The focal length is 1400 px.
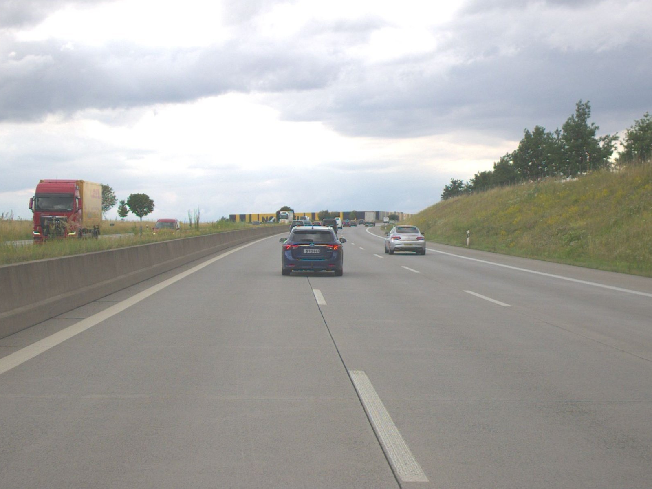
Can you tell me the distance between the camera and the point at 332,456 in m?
9.23

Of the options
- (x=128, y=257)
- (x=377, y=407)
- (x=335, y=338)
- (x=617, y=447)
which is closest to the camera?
(x=617, y=447)

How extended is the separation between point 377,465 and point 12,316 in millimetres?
10258

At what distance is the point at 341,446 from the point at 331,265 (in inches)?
1124

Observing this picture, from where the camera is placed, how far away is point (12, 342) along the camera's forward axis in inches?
686

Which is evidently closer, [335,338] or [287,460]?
[287,460]

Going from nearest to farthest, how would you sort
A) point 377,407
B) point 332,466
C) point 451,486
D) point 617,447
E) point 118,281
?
point 451,486, point 332,466, point 617,447, point 377,407, point 118,281

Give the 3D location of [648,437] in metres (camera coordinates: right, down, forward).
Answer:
(2.36, 1.40, 10.28)

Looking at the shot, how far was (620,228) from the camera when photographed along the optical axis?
71.3 m

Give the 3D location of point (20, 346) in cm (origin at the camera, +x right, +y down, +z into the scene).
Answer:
(-366, 122, 1672)

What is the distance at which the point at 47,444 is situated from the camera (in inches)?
377

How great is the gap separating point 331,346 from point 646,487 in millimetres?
9306

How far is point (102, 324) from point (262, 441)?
11061 millimetres

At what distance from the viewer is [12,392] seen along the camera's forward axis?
12.3m

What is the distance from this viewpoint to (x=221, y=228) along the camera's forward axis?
6947 cm

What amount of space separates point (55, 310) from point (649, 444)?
517 inches

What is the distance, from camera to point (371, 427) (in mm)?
10507

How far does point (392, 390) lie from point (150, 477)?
4887 mm

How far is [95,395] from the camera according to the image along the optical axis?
1225 centimetres

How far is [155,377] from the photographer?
45.3 ft

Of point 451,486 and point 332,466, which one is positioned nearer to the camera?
point 451,486

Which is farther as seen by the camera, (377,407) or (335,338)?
(335,338)

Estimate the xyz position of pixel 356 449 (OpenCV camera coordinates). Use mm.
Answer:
(207, 1393, 9550)
